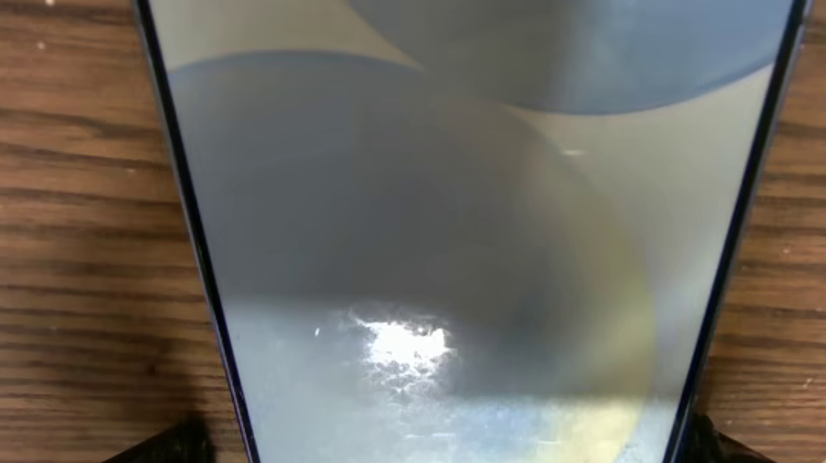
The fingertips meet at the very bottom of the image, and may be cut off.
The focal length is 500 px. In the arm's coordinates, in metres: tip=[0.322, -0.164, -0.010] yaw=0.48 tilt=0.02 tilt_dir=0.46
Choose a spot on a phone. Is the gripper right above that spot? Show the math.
Phone: pixel (467, 165)
Where the gripper would land: (444, 452)
Gap right in the image ≈ 0.002 m
Gap up in the image ≈ 0.056 m
Image right, in the arm's axes = (cos(yaw), sin(yaw)) = (cos(0.48), sin(0.48)) = (0.887, 0.462)
Image up, in the arm's axes = (-sin(yaw), cos(yaw)) = (-0.462, 0.887)
Move = gap right × image right + gap up × image up = 0.002 × (0.887, 0.462) + 0.056 × (-0.462, 0.887) = (-0.024, 0.051) m
Target = tip + move = (0.322, -0.164) + (-0.024, 0.051) = (0.298, -0.113) m
Distance to move = √((-0.024)² + 0.051²) = 0.056 m
Lined up (within 0.02 m)? 0.056 ≥ 0.02, so no
